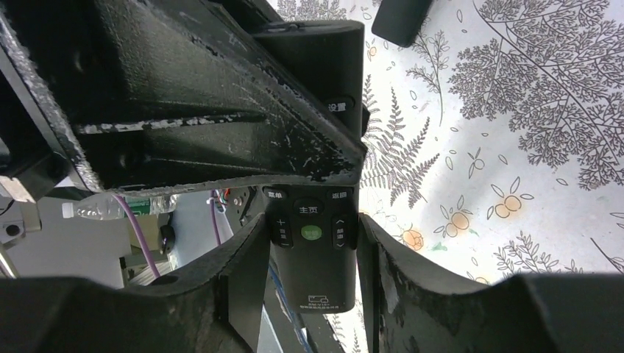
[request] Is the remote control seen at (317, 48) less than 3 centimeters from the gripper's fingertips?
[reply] no
